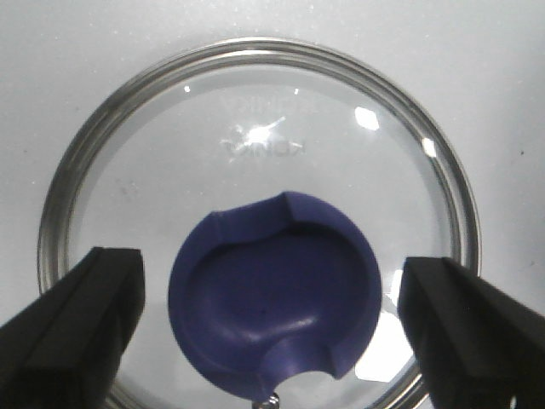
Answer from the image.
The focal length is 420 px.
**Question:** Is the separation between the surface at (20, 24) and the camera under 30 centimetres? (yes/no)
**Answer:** Yes

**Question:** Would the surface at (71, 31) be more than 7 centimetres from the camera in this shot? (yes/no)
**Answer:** Yes

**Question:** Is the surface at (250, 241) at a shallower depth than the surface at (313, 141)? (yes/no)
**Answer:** Yes

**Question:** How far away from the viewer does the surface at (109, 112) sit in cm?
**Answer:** 17.1

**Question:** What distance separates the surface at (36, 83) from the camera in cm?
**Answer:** 17.0

